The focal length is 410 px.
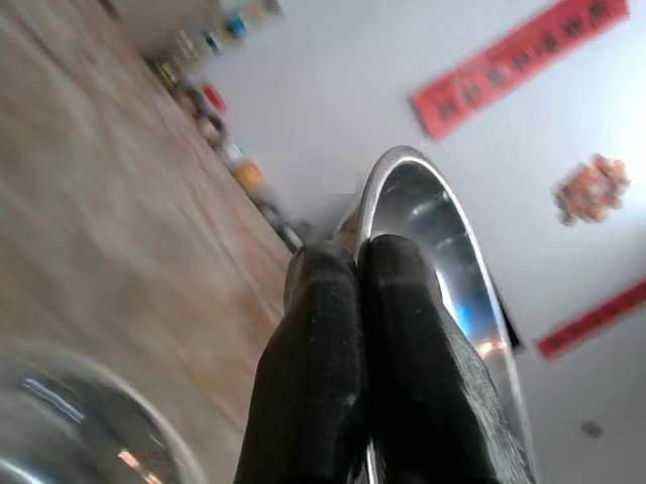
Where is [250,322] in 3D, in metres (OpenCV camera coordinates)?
(-0.091, 0.096, 0.489)

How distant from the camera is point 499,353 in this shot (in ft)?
0.71

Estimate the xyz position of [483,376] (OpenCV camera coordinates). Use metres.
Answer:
(0.024, 0.021, 0.062)

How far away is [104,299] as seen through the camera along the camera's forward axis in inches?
10.62

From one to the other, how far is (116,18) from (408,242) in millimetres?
917

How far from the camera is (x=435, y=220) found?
0.20 m

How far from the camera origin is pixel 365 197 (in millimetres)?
115

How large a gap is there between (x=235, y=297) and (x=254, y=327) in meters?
0.04

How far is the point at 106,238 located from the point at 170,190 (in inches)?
7.66

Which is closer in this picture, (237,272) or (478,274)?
(478,274)

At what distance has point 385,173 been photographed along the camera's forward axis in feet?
0.43

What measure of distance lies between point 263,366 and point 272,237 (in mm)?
790

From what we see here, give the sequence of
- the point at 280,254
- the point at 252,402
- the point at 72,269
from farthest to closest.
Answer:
1. the point at 280,254
2. the point at 72,269
3. the point at 252,402

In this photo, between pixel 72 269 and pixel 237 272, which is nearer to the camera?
pixel 72 269

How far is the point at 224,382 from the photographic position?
1.157 ft

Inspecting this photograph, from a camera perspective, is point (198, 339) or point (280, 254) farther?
point (280, 254)

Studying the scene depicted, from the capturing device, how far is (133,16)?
83.9 cm

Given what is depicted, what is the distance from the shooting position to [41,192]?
10.90 inches

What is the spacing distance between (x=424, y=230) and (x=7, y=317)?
0.20 m

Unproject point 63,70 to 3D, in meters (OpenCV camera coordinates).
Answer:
(-0.270, -0.175, 0.417)

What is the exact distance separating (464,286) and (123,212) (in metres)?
0.30

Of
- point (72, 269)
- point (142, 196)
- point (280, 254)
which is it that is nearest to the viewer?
point (72, 269)

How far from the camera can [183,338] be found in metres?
0.33
